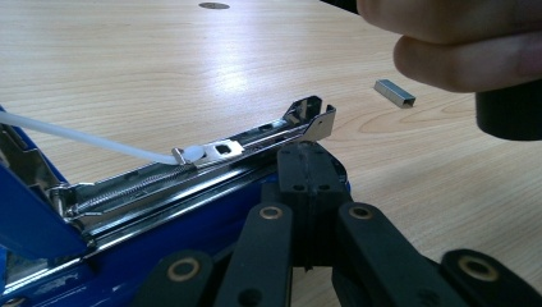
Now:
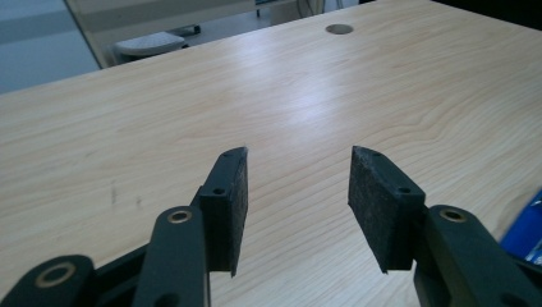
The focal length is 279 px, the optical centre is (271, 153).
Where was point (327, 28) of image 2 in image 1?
[202, 3]
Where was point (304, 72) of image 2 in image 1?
[126, 24]
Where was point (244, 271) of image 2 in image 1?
out of view
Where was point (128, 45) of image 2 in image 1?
hidden
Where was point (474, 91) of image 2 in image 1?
[298, 60]
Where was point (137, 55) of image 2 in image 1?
hidden
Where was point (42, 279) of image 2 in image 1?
on the gripper
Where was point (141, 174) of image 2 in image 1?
out of view
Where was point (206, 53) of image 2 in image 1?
out of view
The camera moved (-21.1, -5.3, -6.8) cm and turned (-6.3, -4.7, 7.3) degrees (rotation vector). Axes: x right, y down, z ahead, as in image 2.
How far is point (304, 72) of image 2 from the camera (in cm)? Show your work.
Match in image 1: (126, 24)
Lens distortion: small
Corrected for the turn = (126, 24) rotated by (6.3, 4.7, -7.3) degrees = (130, 10)
Shift in x = 130 - 304 = -174 px
Pixels from centre = 130 - 271 = -141 px
Depth = (focal length × move right - pixels from centre × move ahead) / shift = (279 × (-21.1) - (-141) × (-6.8)) / (-174) = (-5886.9 - 958.8) / (-174) = -6845.7 / (-174) = 39.3 cm
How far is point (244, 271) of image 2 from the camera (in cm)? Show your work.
Match in image 1: out of view, so can't triangulate
Estimated depth ≈ 19.5 cm
